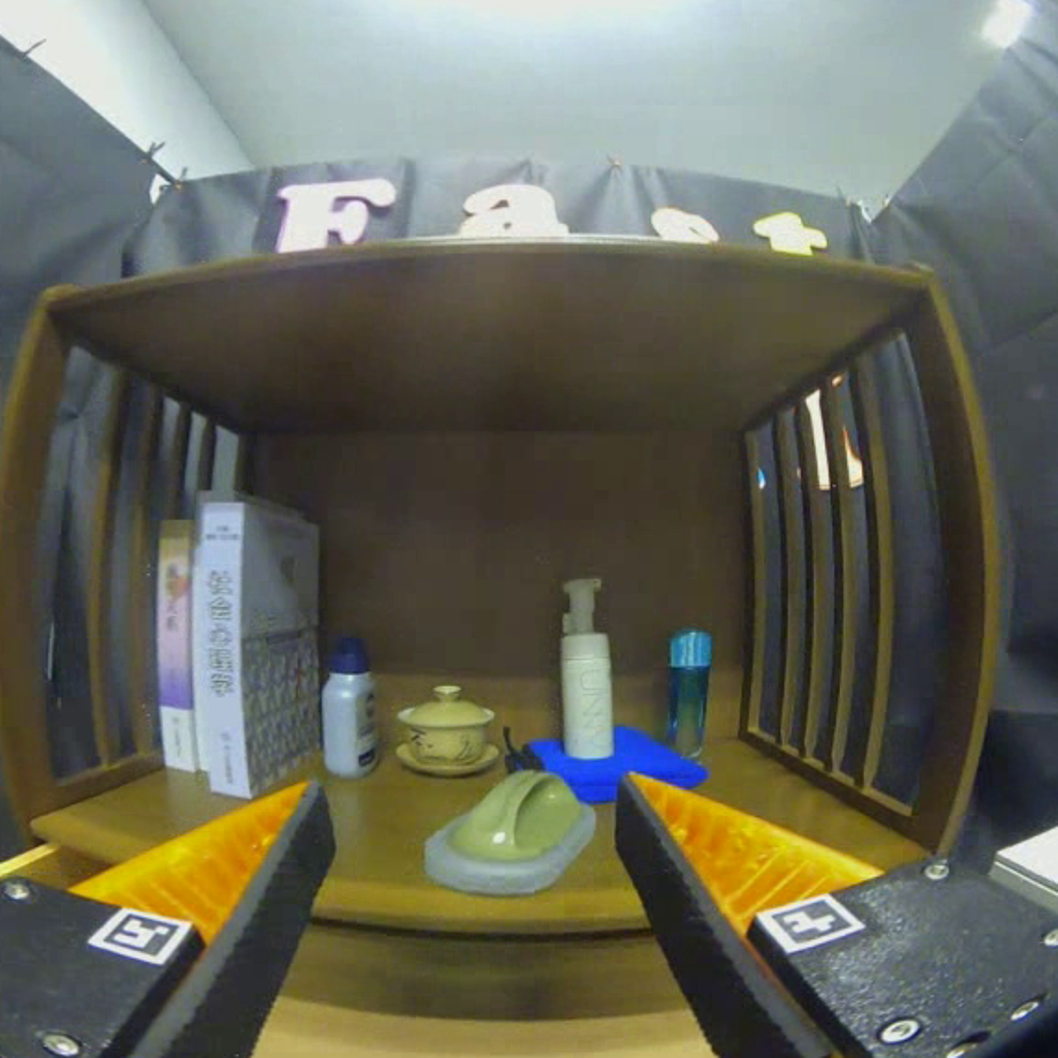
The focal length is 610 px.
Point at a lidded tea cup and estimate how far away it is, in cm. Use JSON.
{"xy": [446, 733], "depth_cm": 46.3}
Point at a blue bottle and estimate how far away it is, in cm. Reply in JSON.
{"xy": [687, 692], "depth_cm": 47.8}
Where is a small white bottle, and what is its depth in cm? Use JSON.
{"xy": [350, 709], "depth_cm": 45.7}
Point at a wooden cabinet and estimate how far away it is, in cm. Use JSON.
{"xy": [492, 339], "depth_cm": 39.2}
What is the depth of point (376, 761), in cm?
48.7
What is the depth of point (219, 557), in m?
0.404
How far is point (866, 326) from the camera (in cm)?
31.6
